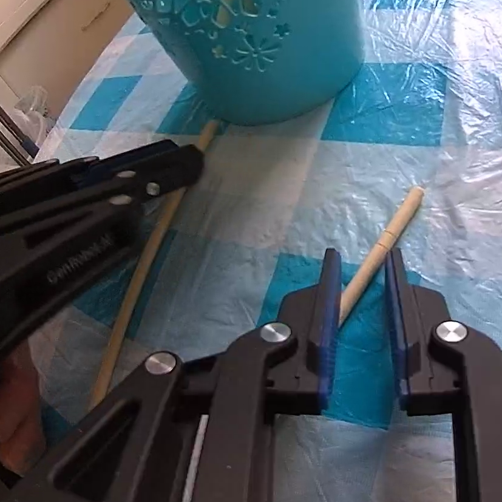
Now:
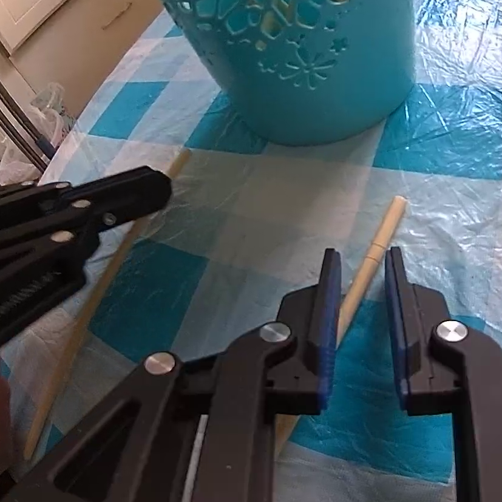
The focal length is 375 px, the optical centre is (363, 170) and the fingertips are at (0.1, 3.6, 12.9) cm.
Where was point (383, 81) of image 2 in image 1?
[329, 61]
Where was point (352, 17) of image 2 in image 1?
[292, 4]
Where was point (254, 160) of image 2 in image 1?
[217, 140]
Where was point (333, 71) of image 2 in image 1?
[279, 54]
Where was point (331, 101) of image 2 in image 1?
[279, 81]
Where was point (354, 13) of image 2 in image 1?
[293, 1]
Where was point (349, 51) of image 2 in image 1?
[292, 35]
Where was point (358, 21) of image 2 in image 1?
[297, 8]
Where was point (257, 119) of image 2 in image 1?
[217, 102]
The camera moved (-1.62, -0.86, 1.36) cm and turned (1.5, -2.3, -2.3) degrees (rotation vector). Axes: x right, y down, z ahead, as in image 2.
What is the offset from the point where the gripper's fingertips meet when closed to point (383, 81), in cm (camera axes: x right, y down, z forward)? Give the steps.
Match in image 1: (329, 61)
Lens distortion: small
Without the rotation = (329, 61) rotated by (-1.5, 2.3, 2.3) degrees = (348, 71)
Disparity in x = 348 - 383 = -35 px
Pixels from centre = 348 - 363 = -15 px
Depth = (focal length * move right - pixels from centre * move ahead) / disparity = (375 * (-1.62) - (-15) * 1.36) / (-35) = (-607.5 - (-20.4)) / (-35) = -587.1 / (-35) = 16.8 cm
Right of the camera = (x - centre x) * depth / focal length = (383 - 363) * 16.8 / 375 = 0.9 cm
Down from the camera = (y - centre y) * depth / focal length = (81 - 170) * 16.8 / 375 = -4.0 cm
Offset = (right, down, depth) - fingertips = (0.9, -4.0, 16.8) - (0.1, 3.6, 12.9) = (0.8, -7.6, 3.9) cm
If I closed now, would that point be between the fingertips? no
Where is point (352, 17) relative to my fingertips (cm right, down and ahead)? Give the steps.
Match in image 1: (292, 4)
Lens distortion: too large to triangulate
Depth by eye: about 12.6 cm
Right of the camera: about -0.4 cm
Down from the camera: about -5.4 cm
Offset = (right, down, depth) - fingertips = (-0.4, -5.4, 12.6) - (0.1, 3.6, 12.9) = (-0.5, -9.0, -0.3) cm
If I closed now, would that point be between the fingertips? no
